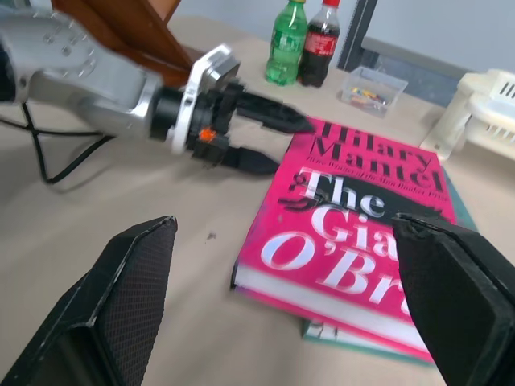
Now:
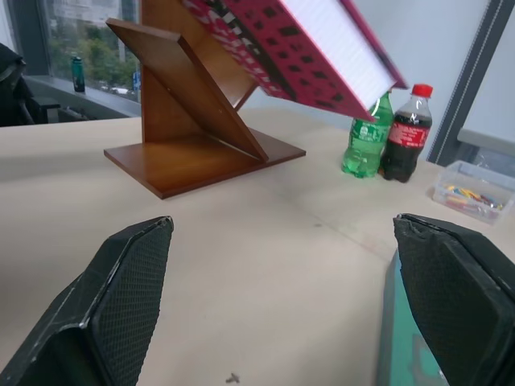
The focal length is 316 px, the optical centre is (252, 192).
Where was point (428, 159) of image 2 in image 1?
[337, 66]
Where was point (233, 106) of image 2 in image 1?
[162, 19]
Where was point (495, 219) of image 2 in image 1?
[385, 114]
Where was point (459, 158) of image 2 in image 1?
[362, 63]
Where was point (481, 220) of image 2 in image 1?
[375, 116]
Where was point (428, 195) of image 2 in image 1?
[337, 97]
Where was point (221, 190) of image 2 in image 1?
hidden
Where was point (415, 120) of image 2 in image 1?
[326, 29]
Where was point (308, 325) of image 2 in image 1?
[256, 198]
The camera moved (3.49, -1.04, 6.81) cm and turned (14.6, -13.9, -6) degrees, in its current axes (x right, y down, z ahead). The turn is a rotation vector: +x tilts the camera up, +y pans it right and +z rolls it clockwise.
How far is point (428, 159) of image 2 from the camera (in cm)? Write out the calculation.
In image 1: (337, 66)
Lens distortion: small
Corrected for the turn = (337, 66) rotated by (-14.6, 13.9, 6) degrees = (428, 158)
Disparity in y = 158 - 159 = -1 px, too small to triangulate
Estimated depth ≈ 78.4 cm
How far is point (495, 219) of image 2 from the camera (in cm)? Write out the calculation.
In image 1: (385, 114)
Lens distortion: too large to triangulate
Estimated depth ≈ 42.9 cm
